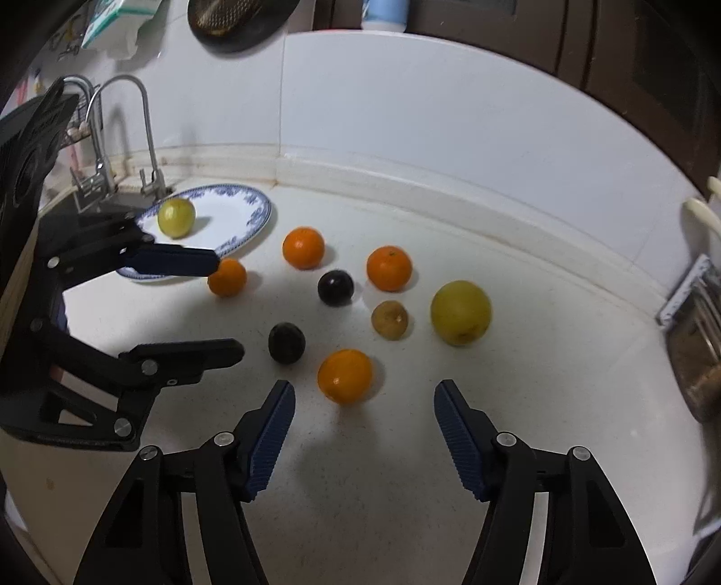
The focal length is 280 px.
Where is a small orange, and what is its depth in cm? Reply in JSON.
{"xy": [346, 370], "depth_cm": 16.1}
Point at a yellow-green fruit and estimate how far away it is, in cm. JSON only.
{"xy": [462, 311], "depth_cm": 19.1}
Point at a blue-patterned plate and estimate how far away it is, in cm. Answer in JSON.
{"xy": [231, 214], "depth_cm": 31.4}
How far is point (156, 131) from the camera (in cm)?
38.2
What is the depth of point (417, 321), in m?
0.232
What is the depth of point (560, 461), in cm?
6.2
